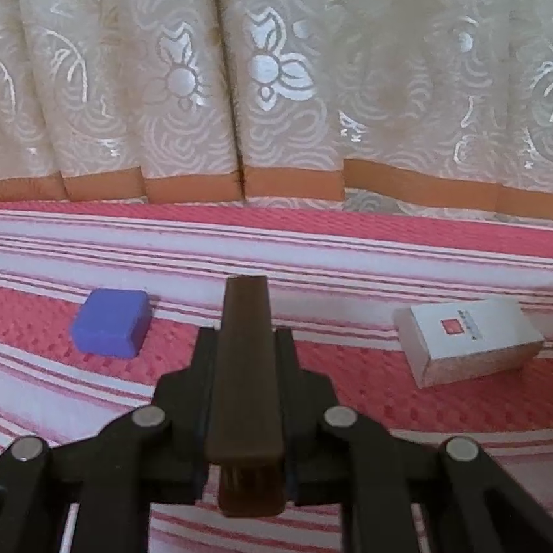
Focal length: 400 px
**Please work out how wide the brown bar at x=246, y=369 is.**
0.015 metres

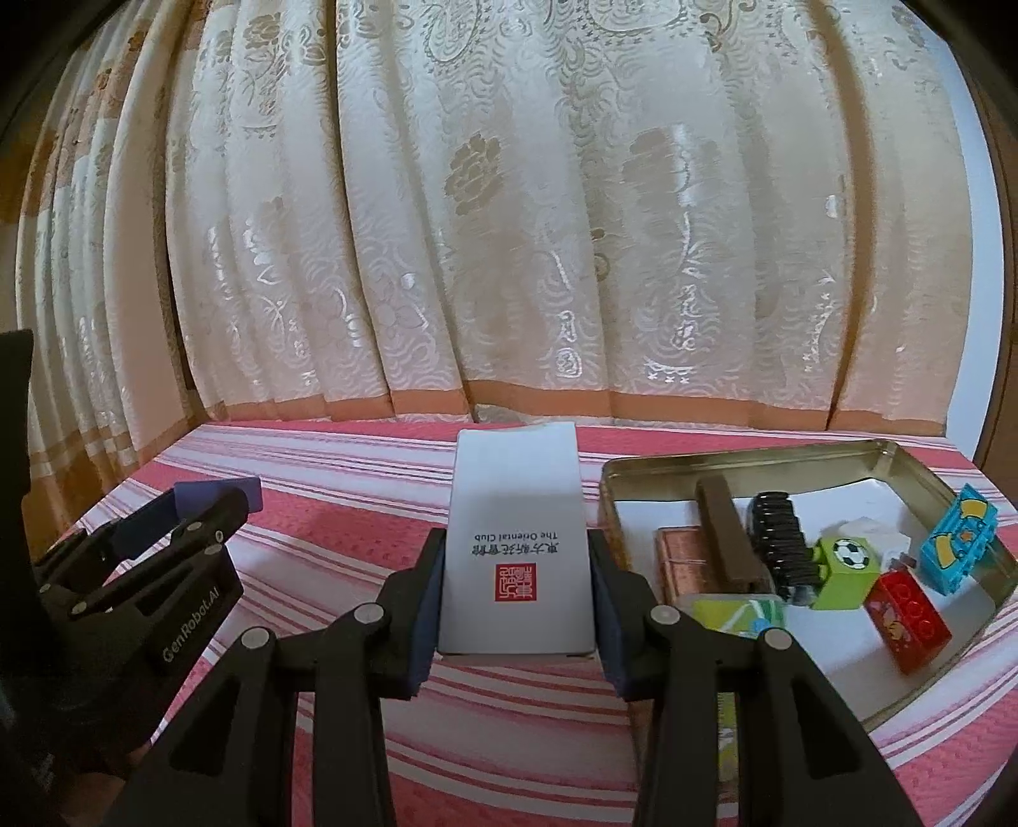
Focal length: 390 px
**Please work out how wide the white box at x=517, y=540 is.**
0.040 metres

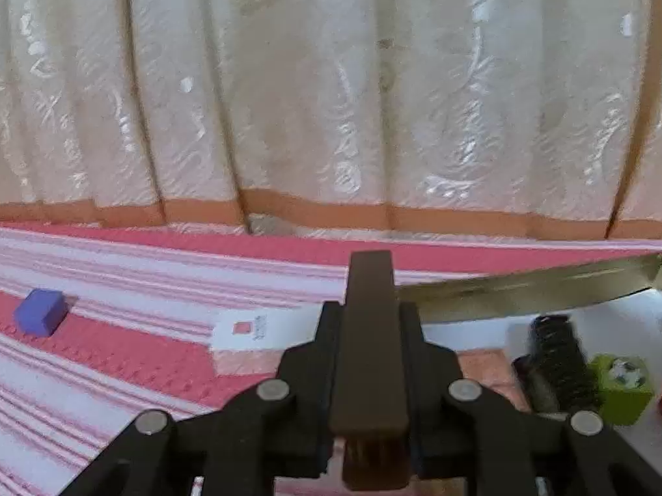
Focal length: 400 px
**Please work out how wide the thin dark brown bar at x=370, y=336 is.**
0.016 metres

